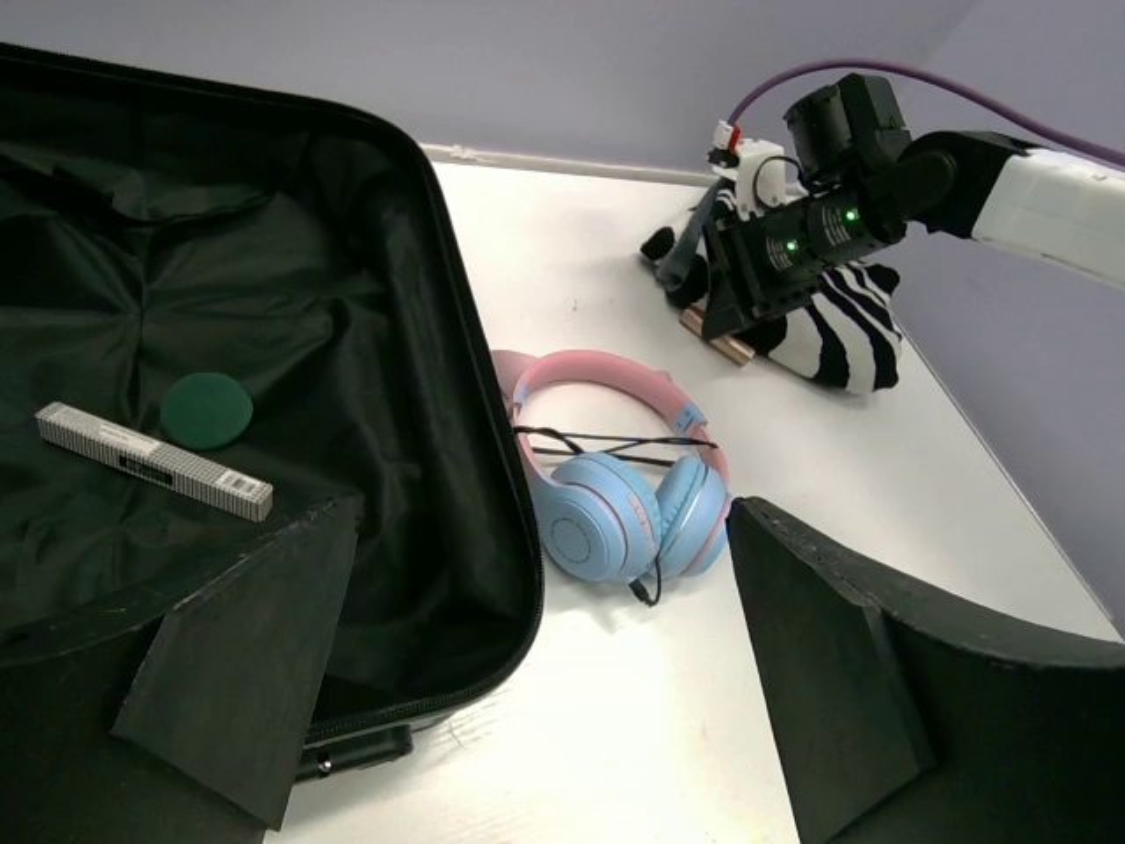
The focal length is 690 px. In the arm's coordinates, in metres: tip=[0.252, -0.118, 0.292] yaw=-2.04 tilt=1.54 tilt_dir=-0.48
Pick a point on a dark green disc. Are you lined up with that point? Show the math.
Dark green disc: at (204, 410)
Where the gripper would land if it went straight down: (393, 717)
Error right in the picture ~ -0.128 m
Error up in the picture ~ 0.181 m
Picture right, in the arm's axes = (cos(yaw), sin(yaw)) = (cos(-2.04), sin(-2.04)) = (-0.452, -0.892)
Picture up, in the arm's axes = (-sin(yaw), cos(yaw)) = (0.892, -0.452)
Move = error right * picture right + error up * picture up = -0.128 * (-0.452, -0.892) + 0.181 * (0.892, -0.452) = (0.219, 0.032) m
Target = tip + move = (0.252, -0.118) + (0.219, 0.032) = (0.471, -0.086) m
Length of the move = sqrt(0.219**2 + 0.032**2) = 0.221 m
Lined up (within 0.02 m)? 0.221 >= 0.02, so no
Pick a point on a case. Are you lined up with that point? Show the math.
Case: at (405, 440)
Where the gripper would land if it went straight down: (393, 717)
Error right in the picture ~ -0.010 m
Error up in the picture ~ 0.172 m
Picture right, in the arm's axes = (cos(yaw), sin(yaw)) = (cos(-2.04), sin(-2.04)) = (-0.452, -0.892)
Picture up, in the arm's axes = (-sin(yaw), cos(yaw)) = (0.892, -0.452)
Move = error right * picture right + error up * picture up = -0.010 * (-0.452, -0.892) + 0.172 * (0.892, -0.452) = (0.158, -0.069) m
Target = tip + move = (0.252, -0.118) + (0.158, -0.069) = (0.410, -0.187) m
Length of the move = sqrt(0.158**2 + (-0.069)**2) = 0.172 m
Lined up (within 0.02 m)? 0.172 >= 0.02, so no
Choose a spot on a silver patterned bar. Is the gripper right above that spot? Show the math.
Silver patterned bar: at (155, 459)
Where the gripper would land if it went straight down: (393, 717)
Error right in the picture ~ -0.138 m
Error up in the picture ~ 0.133 m
Picture right, in the arm's axes = (cos(yaw), sin(yaw)) = (cos(-2.04), sin(-2.04)) = (-0.452, -0.892)
Picture up, in the arm's axes = (-sin(yaw), cos(yaw)) = (0.892, -0.452)
Move = error right * picture right + error up * picture up = -0.138 * (-0.452, -0.892) + 0.133 * (0.892, -0.452) = (0.181, 0.063) m
Target = tip + move = (0.252, -0.118) + (0.181, 0.063) = (0.433, -0.055) m
Length of the move = sqrt(0.181**2 + 0.063**2) = 0.192 m
Lined up (within 0.02 m)? 0.192 >= 0.02, so no
